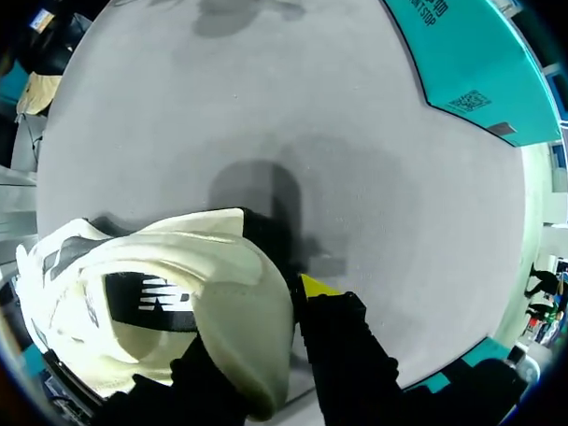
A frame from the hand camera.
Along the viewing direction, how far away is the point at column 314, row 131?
About 14.6 centimeters.
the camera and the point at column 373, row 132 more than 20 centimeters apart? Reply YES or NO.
NO.
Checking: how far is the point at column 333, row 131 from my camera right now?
About 14.7 centimeters.
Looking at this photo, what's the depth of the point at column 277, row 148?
About 14.7 centimeters.
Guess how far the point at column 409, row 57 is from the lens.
About 14.2 centimeters.
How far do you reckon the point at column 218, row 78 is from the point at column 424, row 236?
About 24.3 centimeters.
